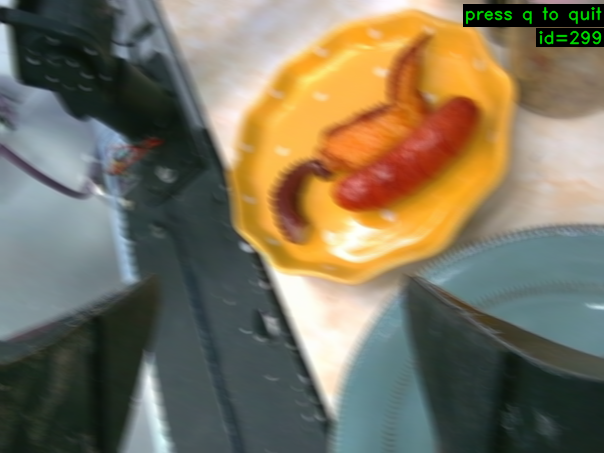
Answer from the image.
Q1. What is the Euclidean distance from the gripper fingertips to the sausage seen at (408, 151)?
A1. 4.9 in

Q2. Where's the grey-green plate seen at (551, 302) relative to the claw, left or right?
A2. right

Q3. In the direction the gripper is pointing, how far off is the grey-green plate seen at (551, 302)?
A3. 0.6 in

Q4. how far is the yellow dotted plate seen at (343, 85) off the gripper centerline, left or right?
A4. right: 1.7 in

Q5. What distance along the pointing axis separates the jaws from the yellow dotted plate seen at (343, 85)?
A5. 7.8 in

